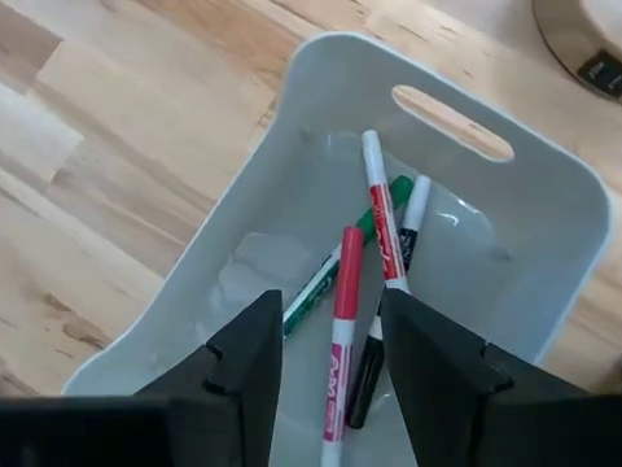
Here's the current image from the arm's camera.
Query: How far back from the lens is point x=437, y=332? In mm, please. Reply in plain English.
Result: The z-distance from the camera to point x=437, y=332 is 79 millimeters.
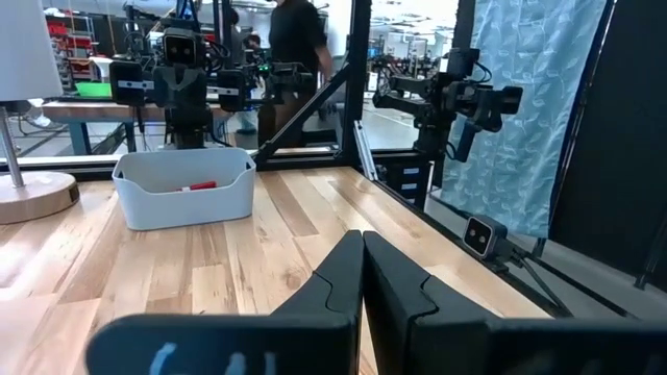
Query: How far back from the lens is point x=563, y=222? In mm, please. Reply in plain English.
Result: The z-distance from the camera to point x=563, y=222 is 2138 millimeters.
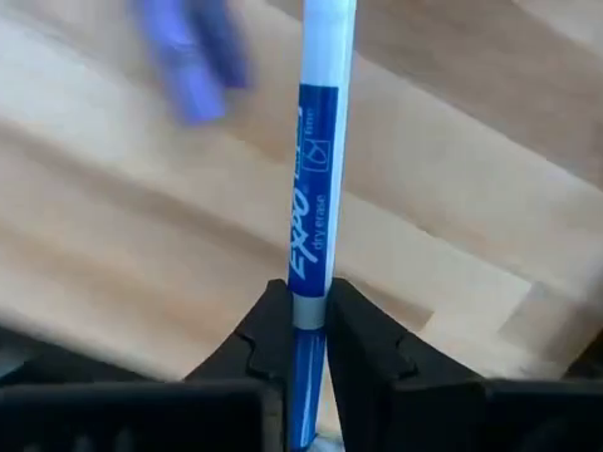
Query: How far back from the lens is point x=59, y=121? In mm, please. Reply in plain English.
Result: The z-distance from the camera to point x=59, y=121 is 163 millimeters.
